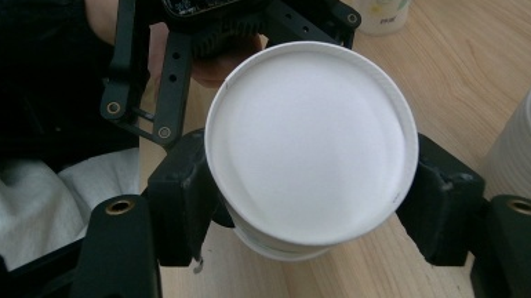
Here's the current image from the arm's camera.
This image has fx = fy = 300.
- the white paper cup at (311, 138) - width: 52 mm
